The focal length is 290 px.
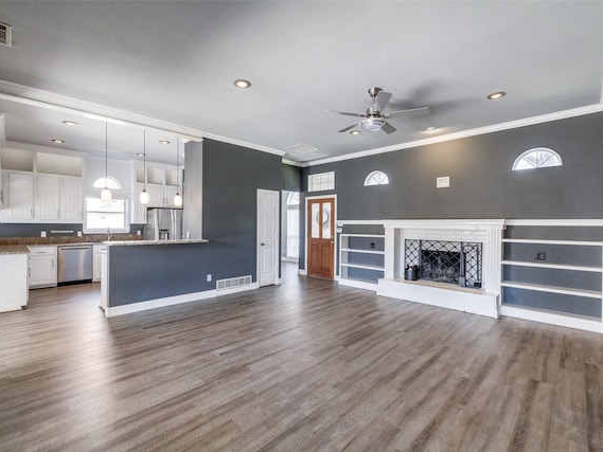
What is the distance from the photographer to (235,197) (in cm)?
593

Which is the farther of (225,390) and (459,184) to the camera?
(459,184)

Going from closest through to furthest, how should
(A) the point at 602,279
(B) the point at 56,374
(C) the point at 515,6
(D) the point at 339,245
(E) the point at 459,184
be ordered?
(C) the point at 515,6
(B) the point at 56,374
(A) the point at 602,279
(E) the point at 459,184
(D) the point at 339,245

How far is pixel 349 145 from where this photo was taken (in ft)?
20.4

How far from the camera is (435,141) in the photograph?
5573 millimetres

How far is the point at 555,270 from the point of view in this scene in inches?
170

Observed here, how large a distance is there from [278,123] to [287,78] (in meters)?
1.51

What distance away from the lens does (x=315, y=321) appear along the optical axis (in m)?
4.21

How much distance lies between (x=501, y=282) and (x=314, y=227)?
4446 millimetres

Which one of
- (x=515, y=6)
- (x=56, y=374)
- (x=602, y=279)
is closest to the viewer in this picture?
(x=515, y=6)

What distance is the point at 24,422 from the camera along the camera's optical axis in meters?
2.05

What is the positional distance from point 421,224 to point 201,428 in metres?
4.82

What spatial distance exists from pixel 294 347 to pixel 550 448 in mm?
2233

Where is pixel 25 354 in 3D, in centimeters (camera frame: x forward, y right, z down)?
(308, -294, 137)

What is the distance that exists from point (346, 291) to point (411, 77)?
13.8 ft

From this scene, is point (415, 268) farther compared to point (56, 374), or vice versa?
point (415, 268)

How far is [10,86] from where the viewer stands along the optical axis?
3.52 meters

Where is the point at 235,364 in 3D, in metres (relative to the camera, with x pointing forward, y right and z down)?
(2.90, -0.66, 1.40)

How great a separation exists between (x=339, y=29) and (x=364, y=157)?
14.5ft

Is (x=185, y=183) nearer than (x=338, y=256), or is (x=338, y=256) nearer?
(x=185, y=183)

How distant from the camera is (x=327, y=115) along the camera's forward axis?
177 inches

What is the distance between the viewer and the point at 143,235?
7715 millimetres

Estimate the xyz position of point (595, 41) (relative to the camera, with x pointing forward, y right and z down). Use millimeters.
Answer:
(2615, 2697, -1693)
